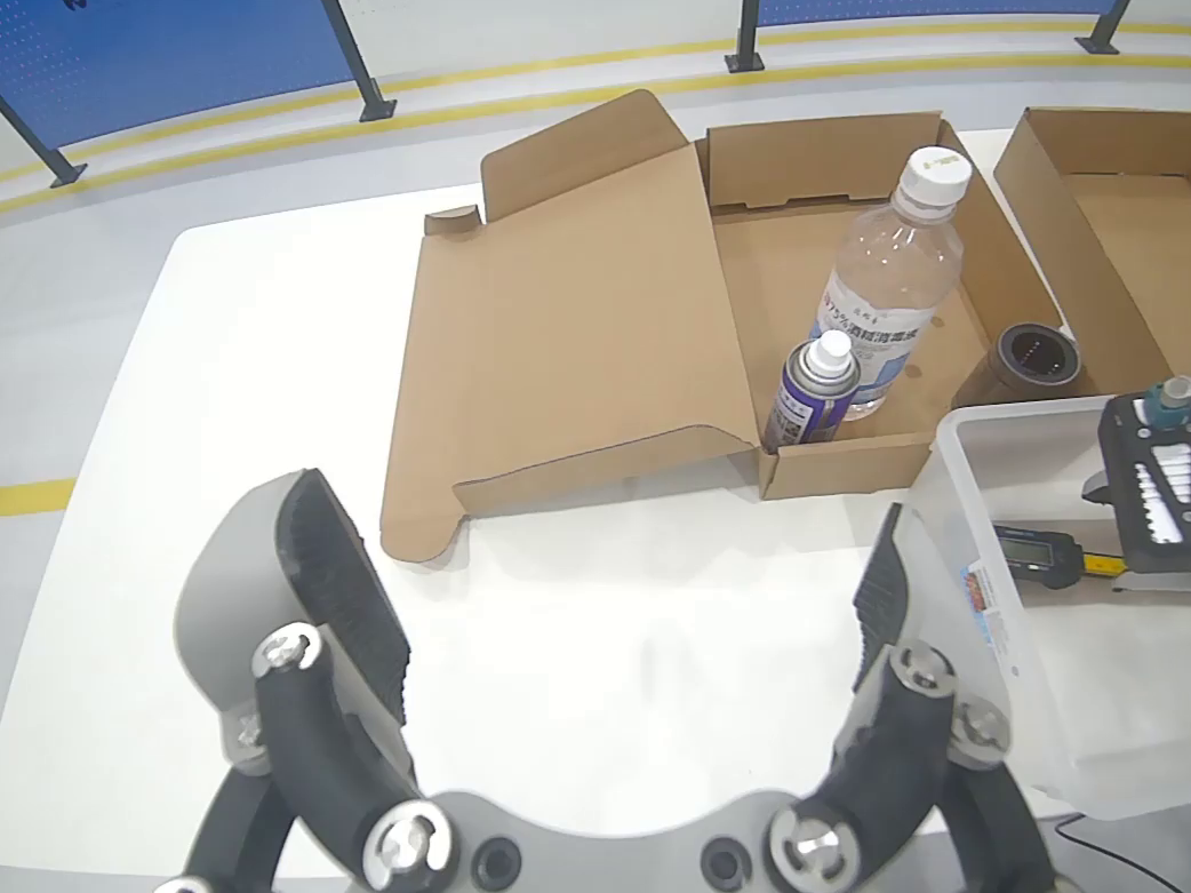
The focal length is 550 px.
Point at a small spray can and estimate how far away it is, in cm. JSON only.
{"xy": [822, 372], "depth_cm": 30.3}
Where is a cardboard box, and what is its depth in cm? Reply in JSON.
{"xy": [1188, 241], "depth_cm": 45.5}
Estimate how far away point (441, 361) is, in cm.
45.4
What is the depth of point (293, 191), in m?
1.994
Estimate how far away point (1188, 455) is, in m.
0.189
